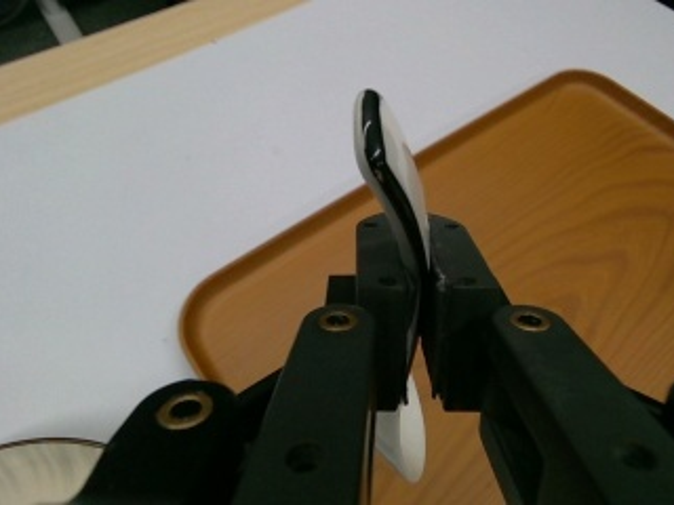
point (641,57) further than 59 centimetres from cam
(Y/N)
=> N.
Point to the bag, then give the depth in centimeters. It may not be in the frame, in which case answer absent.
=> absent
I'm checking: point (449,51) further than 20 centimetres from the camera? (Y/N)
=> Y.
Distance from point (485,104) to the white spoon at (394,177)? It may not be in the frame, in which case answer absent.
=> roughly 31.2 centimetres
